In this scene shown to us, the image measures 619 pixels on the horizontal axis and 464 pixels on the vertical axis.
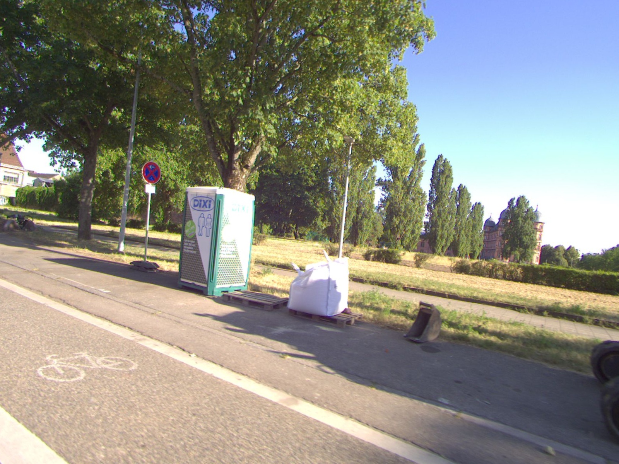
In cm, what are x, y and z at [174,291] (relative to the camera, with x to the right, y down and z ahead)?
(-295, 125, 841)

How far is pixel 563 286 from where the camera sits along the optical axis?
50.3 feet

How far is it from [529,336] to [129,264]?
10863mm

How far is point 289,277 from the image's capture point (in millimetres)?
11667

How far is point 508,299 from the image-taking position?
10.8 metres

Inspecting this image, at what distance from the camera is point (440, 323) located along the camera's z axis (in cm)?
652

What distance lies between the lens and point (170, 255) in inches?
607

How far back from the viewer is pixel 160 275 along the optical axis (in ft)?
34.1

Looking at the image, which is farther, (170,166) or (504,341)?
(170,166)

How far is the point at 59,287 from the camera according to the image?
311 inches

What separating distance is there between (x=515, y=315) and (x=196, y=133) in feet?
32.3

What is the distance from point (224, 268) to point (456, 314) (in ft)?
16.6

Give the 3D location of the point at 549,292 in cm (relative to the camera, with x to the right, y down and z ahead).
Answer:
(866, 208, 1347)

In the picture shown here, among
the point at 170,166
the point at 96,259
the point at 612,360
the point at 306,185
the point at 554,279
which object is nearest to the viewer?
the point at 612,360

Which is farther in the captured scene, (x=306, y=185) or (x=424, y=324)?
(x=306, y=185)

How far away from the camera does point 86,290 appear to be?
7712 mm

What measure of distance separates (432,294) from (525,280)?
7.26 metres

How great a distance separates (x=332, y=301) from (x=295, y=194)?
5445cm

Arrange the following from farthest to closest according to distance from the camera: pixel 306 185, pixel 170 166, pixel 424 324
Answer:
pixel 306 185 → pixel 170 166 → pixel 424 324

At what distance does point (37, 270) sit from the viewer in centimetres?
929

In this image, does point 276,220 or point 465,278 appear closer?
point 465,278

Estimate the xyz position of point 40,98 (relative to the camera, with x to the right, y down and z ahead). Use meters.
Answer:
(-9.92, -4.73, 14.50)

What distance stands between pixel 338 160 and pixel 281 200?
43158 mm
